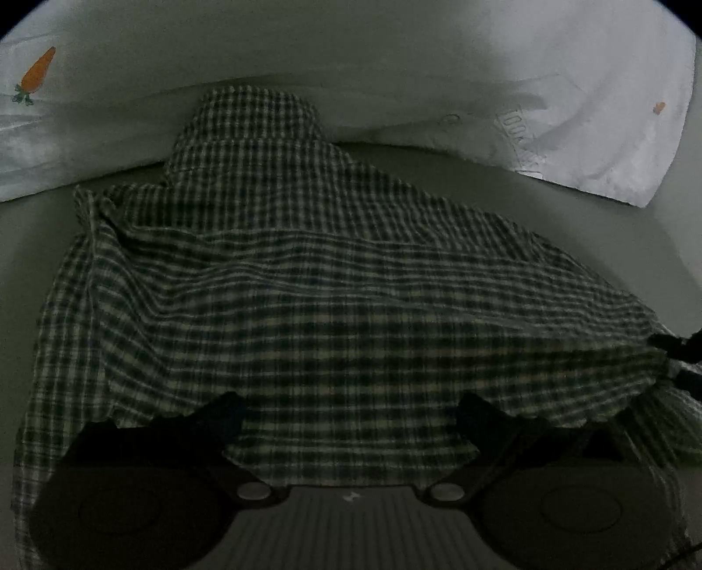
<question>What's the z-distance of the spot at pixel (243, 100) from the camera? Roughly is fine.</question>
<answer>0.24 m</answer>
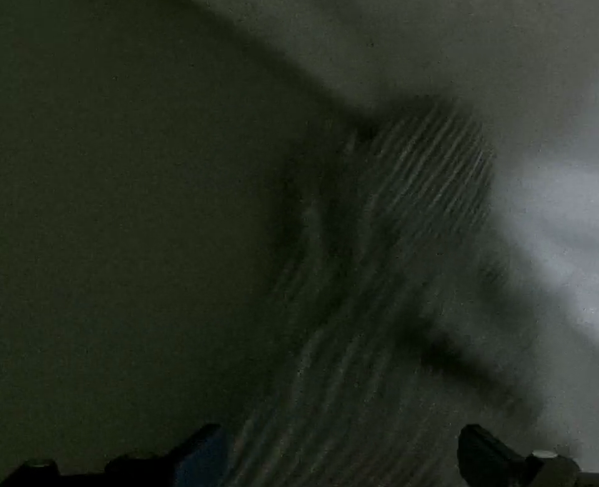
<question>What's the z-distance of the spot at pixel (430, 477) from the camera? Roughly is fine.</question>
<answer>0.24 m</answer>
